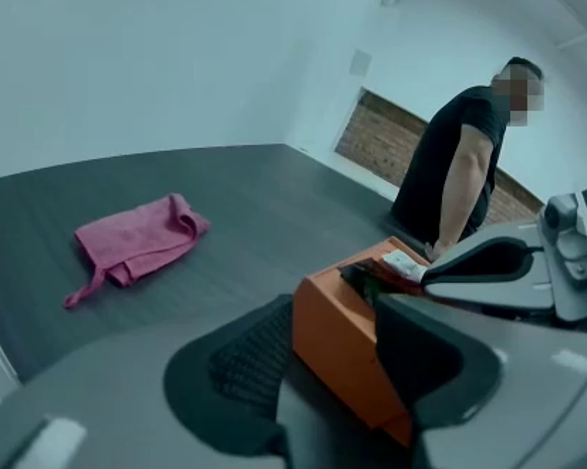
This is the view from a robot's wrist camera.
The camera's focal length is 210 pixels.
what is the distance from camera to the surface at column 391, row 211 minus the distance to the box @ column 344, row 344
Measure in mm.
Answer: 666 millimeters farther.
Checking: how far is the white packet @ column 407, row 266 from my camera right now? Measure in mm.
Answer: Roughly 269 millimeters.
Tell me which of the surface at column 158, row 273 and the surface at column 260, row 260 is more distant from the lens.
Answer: The surface at column 260, row 260 is the more distant one.
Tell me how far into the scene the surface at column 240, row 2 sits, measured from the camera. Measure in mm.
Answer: The camera is 309 millimeters from the surface at column 240, row 2.
